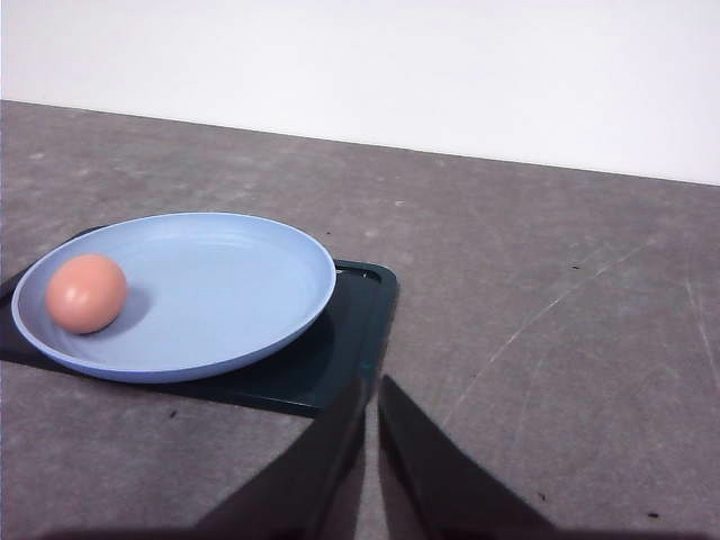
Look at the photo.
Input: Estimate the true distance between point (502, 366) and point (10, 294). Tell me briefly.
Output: My estimate is 0.336 m.
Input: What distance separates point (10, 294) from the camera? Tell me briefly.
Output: It's roughly 0.350 m from the lens.
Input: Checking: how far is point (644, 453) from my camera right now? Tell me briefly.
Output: 0.278 m from the camera.
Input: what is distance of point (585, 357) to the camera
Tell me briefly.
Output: Approximately 0.347 m.
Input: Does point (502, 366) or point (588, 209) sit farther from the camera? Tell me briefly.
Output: Point (588, 209) is the more distant one.
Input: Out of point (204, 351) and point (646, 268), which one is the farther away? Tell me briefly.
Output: The more distant is point (646, 268).
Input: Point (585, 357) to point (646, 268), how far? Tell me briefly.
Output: That's roughly 0.170 m.
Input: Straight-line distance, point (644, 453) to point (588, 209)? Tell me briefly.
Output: It's about 0.354 m.
